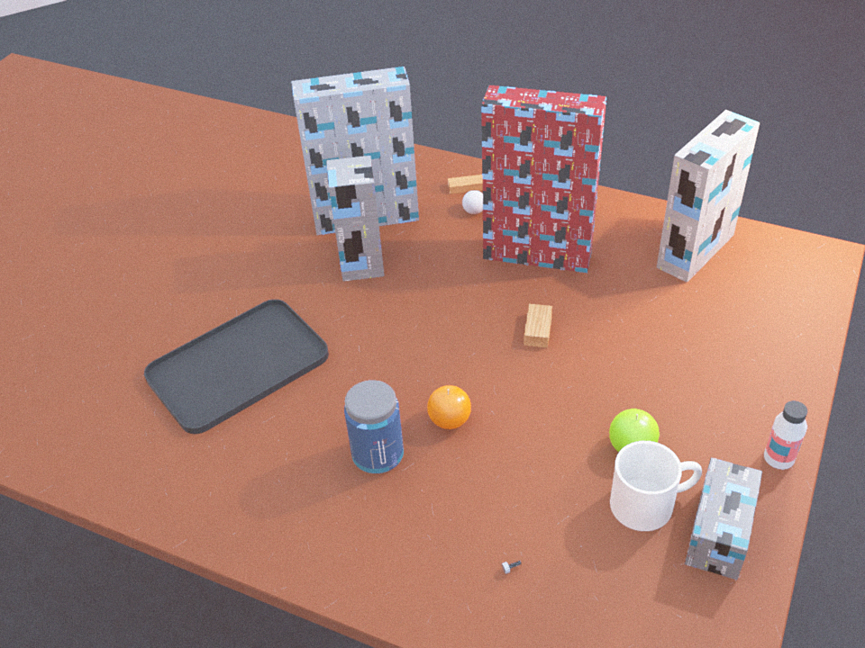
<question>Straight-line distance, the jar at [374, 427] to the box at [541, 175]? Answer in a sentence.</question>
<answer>The segment joining the jar at [374, 427] and the box at [541, 175] has a length of 0.50 metres.</answer>
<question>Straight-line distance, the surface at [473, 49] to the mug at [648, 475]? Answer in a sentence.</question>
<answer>The segment joining the surface at [473, 49] and the mug at [648, 475] has a length of 2.79 metres.</answer>
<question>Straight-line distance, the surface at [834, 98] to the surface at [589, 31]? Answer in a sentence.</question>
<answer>The segment joining the surface at [834, 98] and the surface at [589, 31] has a length of 0.97 metres.</answer>
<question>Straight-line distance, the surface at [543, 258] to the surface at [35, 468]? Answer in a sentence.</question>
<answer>The segment joining the surface at [543, 258] and the surface at [35, 468] has a length of 0.87 metres.</answer>
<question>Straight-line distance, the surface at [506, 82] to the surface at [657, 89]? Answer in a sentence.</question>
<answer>The segment joining the surface at [506, 82] and the surface at [657, 89] has a length of 0.55 metres.</answer>
